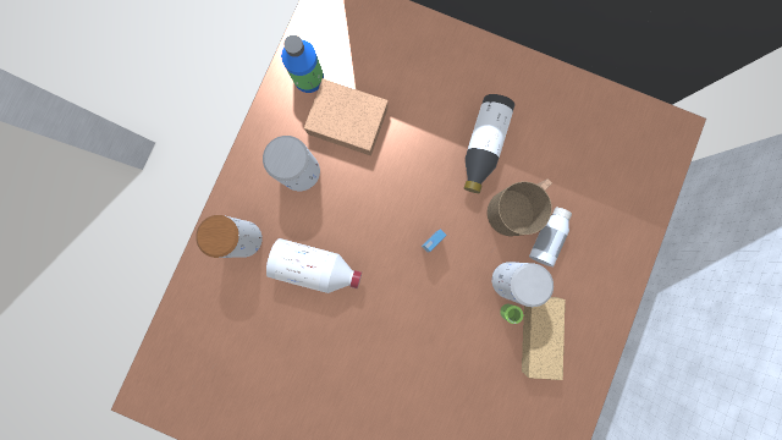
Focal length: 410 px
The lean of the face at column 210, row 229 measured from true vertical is 90°.
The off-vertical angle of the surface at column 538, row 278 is 90°.
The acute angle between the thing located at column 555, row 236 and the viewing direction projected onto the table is 24°.
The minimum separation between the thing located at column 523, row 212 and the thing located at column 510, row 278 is 0.046 m.
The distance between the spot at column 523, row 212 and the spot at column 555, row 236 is 0.074 m.
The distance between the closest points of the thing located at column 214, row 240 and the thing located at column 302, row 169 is 0.089 m.
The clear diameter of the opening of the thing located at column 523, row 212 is 0.085 m.
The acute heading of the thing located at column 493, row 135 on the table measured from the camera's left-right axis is 72°.
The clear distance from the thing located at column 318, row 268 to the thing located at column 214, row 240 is 0.038 m.
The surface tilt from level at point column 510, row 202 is 0°.
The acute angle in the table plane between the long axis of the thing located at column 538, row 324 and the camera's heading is 2°.
